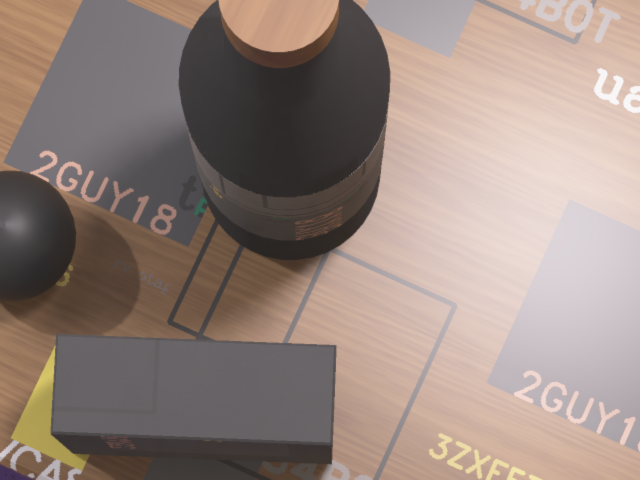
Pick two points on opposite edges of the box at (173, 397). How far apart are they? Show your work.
True span ≈ 8.5 cm
Endpoints: (53, 393), (333, 404)
Apparent span = sqrt((333 - 53)^2 + (404 - 393)^2) = 280 px
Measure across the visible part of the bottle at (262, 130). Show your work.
True span ≈ 5.9 cm
Endpoints: (188, 130), (385, 130)
Apparent span = 385 - 188 = 197 px
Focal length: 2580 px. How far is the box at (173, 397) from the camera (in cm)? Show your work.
Depth = focal length * true span / apparent span = 2580 * 8.5 / 280 = 78.3 cm
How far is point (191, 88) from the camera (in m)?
0.719
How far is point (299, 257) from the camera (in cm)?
85.7
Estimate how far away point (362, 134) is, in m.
0.722
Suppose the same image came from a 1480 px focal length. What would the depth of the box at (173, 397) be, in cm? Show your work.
Depth = focal length * true span / apparent span = 1480 * 8.5 / 280 = 44.9 cm
